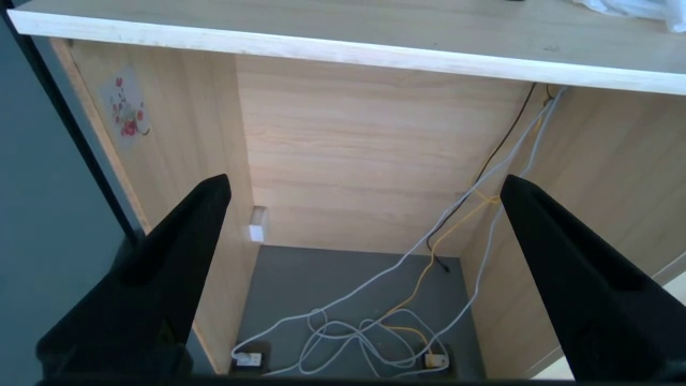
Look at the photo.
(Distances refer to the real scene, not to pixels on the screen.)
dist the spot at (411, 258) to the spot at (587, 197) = 27 inches
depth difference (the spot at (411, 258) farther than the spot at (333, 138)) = 14 inches
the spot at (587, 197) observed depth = 30 inches
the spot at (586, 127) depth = 30 inches
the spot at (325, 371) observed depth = 43 inches
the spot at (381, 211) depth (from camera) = 47 inches
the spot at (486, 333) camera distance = 44 inches
